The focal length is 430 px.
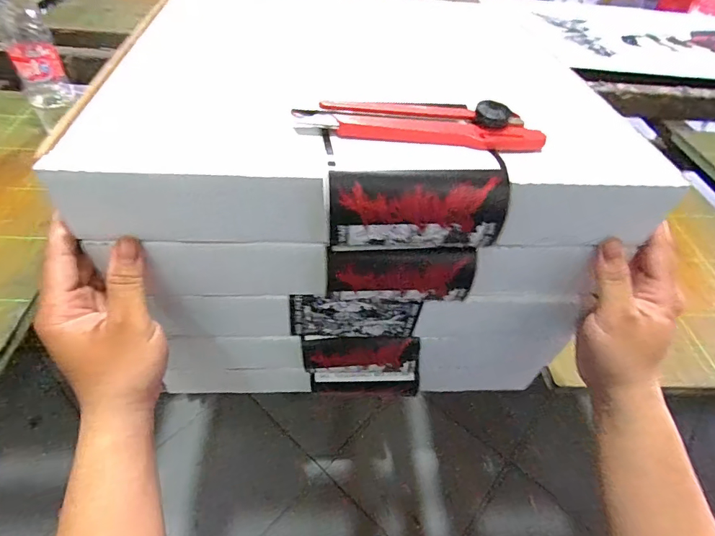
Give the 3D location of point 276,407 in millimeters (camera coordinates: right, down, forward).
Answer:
(-251, 431, 1318)

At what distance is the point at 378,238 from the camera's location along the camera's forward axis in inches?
9.93

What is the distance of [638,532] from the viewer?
0.945 feet

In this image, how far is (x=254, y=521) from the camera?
1.187 metres

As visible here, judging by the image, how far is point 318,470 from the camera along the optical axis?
50.76 inches

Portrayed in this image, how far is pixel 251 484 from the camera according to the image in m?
1.226

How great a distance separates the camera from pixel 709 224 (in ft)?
2.245

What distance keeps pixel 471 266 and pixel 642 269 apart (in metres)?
0.122

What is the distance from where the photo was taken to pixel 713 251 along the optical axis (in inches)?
25.80

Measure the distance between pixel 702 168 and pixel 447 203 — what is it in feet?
3.115

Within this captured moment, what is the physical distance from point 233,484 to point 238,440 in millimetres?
116

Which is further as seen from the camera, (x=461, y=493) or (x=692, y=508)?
(x=461, y=493)

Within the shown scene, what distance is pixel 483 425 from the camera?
1.329m

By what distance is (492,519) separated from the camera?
122.6 centimetres

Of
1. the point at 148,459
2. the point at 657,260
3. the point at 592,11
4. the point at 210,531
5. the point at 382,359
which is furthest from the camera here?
the point at 592,11

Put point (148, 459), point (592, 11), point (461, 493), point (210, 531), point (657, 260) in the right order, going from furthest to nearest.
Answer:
point (592, 11)
point (461, 493)
point (210, 531)
point (657, 260)
point (148, 459)

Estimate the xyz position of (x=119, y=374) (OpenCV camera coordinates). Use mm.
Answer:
(-133, 59, 237)

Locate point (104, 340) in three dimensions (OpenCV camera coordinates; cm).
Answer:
(-14.0, 4.0, 23.6)

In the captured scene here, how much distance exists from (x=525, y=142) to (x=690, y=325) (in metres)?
0.442

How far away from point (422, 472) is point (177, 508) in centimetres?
70.7

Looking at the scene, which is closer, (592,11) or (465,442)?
(465,442)

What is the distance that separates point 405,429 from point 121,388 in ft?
4.118

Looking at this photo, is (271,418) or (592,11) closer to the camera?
(271,418)
